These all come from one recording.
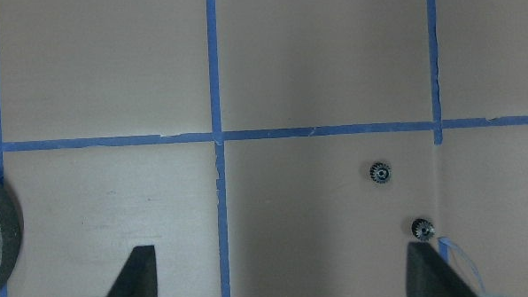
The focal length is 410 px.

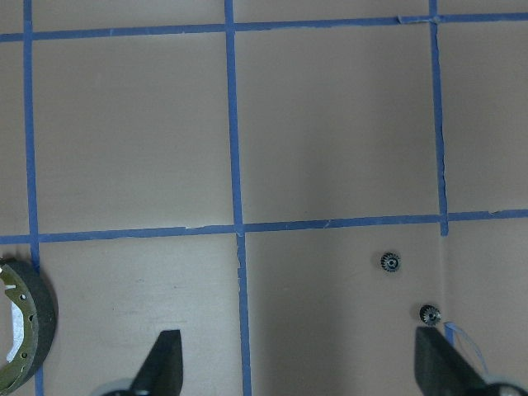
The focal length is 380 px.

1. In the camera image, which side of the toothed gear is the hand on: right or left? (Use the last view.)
left
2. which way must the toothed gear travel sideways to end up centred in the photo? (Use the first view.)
left
